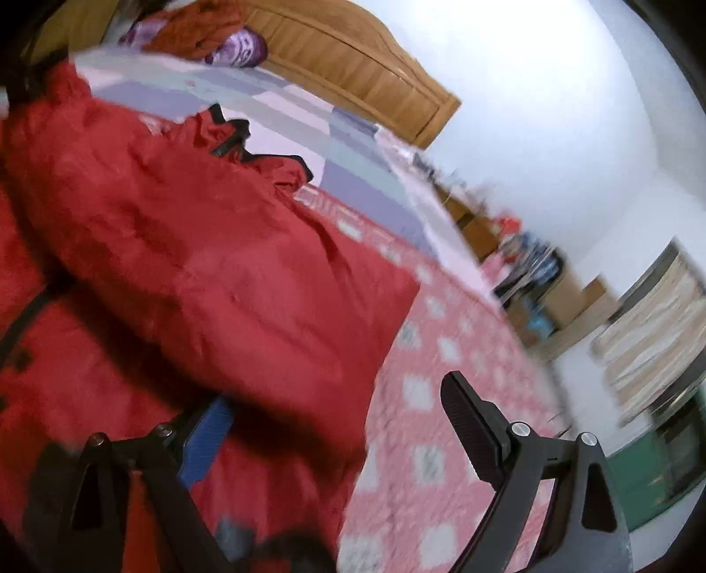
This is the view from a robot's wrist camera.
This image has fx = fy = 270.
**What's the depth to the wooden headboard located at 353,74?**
~49.0 inches

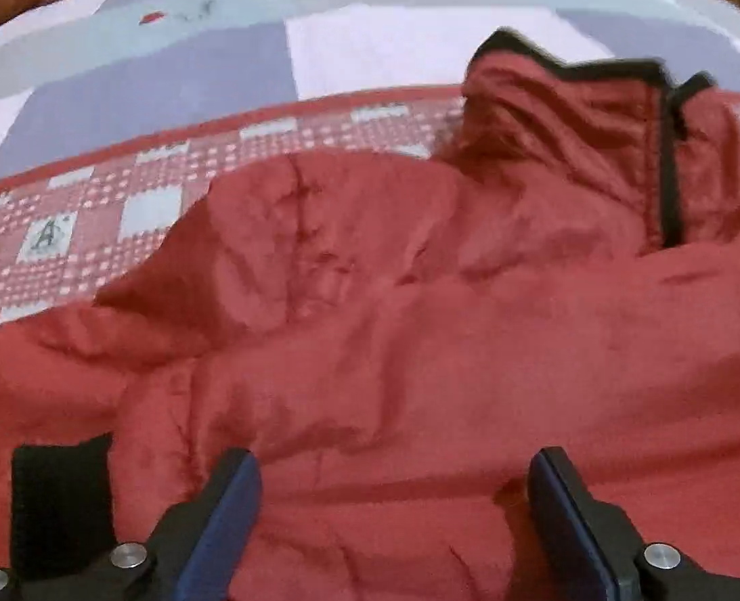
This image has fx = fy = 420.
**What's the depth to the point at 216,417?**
~4.4 inches

